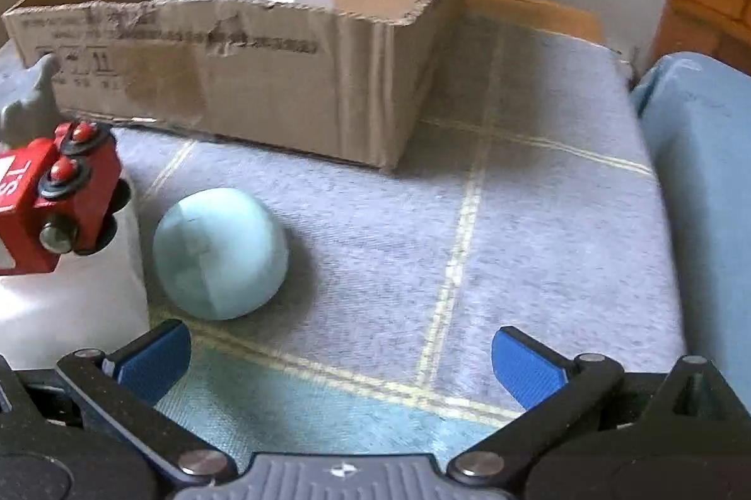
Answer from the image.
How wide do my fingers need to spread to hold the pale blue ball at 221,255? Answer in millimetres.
52 mm
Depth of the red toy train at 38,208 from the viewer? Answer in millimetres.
119 mm
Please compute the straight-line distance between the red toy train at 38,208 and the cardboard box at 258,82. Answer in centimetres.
11.6 cm
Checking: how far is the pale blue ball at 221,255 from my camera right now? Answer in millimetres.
167 mm
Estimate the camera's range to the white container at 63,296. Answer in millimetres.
129 mm
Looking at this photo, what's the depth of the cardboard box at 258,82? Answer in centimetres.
20.4 cm
